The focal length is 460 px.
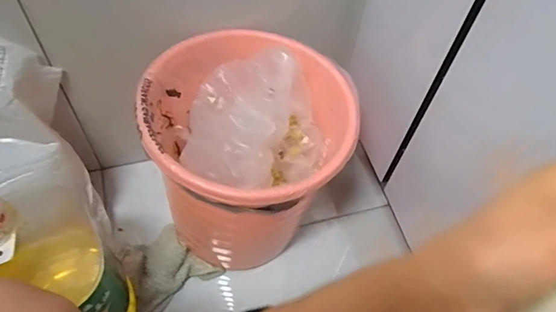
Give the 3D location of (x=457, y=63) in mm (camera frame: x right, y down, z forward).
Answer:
(178, -92, 457)

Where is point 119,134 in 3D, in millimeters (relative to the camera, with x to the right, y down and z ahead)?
(-281, -39, 820)

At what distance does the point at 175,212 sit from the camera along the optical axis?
2.147ft

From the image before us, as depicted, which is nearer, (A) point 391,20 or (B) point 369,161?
(A) point 391,20

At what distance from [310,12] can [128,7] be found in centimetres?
24.9

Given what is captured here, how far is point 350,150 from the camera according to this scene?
535 millimetres

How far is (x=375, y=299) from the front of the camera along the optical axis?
22.3cm

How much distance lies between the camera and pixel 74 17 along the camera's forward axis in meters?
0.583

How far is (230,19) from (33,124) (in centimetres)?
29.4

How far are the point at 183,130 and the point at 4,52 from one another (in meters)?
0.224

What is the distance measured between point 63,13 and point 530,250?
570 millimetres

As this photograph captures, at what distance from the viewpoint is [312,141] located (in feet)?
2.003

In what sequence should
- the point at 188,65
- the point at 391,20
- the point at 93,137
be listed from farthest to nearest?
the point at 93,137
the point at 391,20
the point at 188,65

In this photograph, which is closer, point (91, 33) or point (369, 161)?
point (91, 33)

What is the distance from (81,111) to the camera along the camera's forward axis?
0.748 metres

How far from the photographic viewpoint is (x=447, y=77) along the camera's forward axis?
18.65 inches

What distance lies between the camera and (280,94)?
1.911ft

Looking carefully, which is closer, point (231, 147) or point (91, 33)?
point (231, 147)

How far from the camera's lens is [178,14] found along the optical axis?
2.060 ft

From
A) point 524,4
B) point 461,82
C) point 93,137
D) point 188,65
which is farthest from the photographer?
point 93,137

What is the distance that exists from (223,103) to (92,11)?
198 mm

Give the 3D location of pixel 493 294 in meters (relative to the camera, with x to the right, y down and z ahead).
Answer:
(0.093, 0.060, 0.200)

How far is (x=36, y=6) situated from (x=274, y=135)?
319mm
